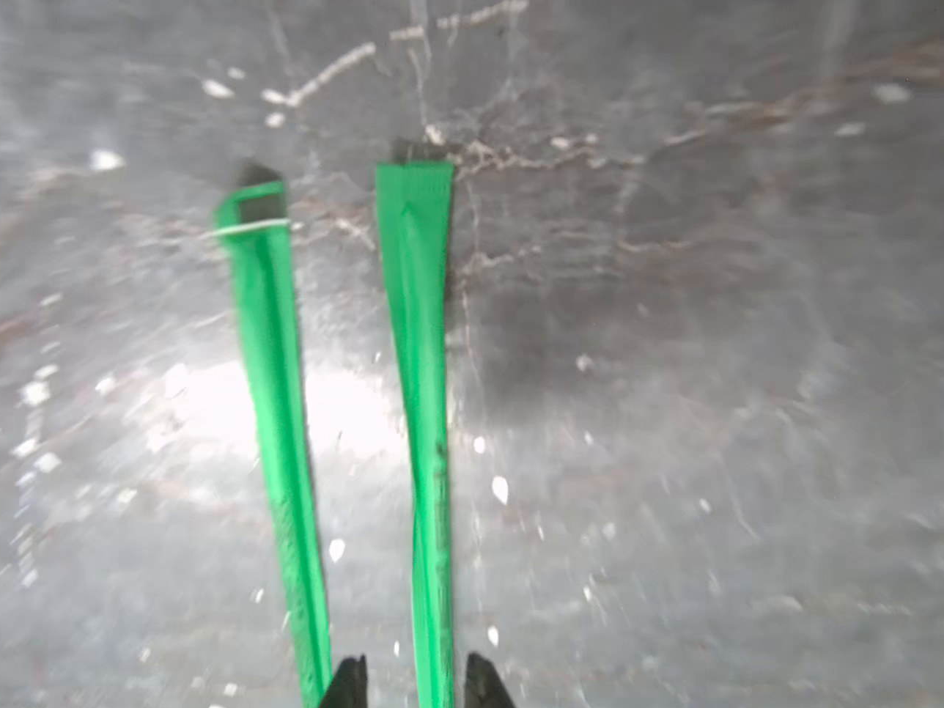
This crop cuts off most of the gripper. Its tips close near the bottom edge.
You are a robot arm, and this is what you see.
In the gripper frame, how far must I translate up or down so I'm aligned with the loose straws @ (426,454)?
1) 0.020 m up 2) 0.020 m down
1)
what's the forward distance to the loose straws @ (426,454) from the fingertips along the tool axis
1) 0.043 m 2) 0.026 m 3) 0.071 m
1)
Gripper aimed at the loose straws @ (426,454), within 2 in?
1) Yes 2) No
1)
